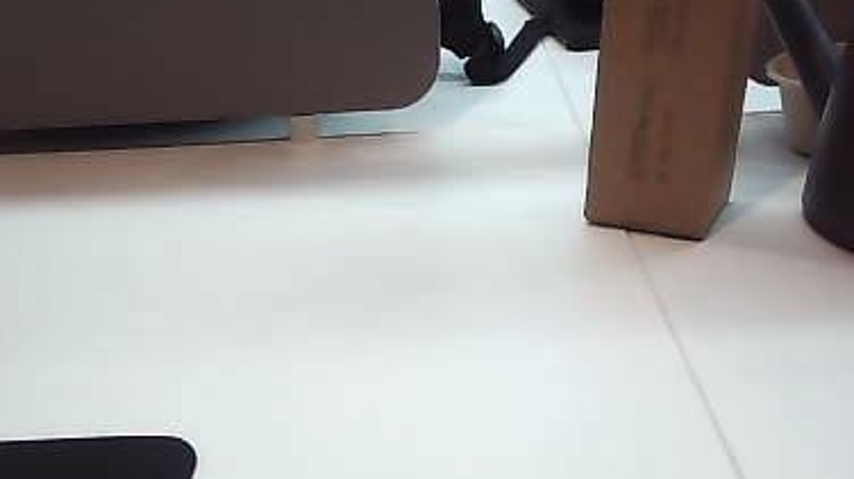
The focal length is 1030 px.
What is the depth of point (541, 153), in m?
0.694
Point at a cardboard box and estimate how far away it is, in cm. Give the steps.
Location: (675, 26)
Opposite edges: (605, 18), (757, 32)
Size in the image = √((757 - 605)² + (32 - 18)²) = 153 px
True size ≈ 7.4 cm
Depth = focal length · true size / size in the image = 1030 · 7.4 / 153 = 49.8 cm
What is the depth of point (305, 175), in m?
0.685
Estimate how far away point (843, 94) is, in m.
0.521
